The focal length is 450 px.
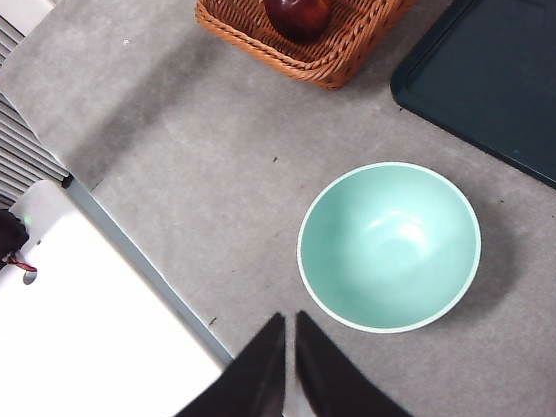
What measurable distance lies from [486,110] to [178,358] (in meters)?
0.328

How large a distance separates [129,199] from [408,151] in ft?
0.937

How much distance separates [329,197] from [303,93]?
0.162 meters

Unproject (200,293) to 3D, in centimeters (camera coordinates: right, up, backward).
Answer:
(-6.9, -7.5, -39.9)

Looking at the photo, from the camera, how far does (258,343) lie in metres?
0.101

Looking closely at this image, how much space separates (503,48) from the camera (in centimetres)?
37.9

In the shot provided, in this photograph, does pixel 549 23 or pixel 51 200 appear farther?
pixel 51 200

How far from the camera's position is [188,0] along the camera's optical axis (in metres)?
0.573

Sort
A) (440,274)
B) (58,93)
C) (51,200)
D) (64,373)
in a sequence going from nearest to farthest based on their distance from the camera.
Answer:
(440,274), (64,373), (51,200), (58,93)

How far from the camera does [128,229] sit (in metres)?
0.461

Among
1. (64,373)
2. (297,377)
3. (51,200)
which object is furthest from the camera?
(51,200)

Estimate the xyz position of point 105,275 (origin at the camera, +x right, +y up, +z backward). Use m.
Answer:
(-0.171, -0.067, -0.452)

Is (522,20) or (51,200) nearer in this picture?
(522,20)

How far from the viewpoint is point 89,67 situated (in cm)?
59.7

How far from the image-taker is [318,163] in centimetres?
40.8

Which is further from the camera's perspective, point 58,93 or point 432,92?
point 58,93

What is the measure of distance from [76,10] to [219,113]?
34.5cm

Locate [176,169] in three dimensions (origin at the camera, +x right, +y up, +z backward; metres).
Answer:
(-0.105, 0.040, -0.470)

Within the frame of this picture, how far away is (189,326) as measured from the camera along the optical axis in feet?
1.295

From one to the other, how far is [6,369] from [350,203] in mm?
380

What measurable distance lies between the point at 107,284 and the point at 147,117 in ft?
0.632

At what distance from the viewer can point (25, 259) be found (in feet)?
1.650

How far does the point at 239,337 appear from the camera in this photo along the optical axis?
1.213ft
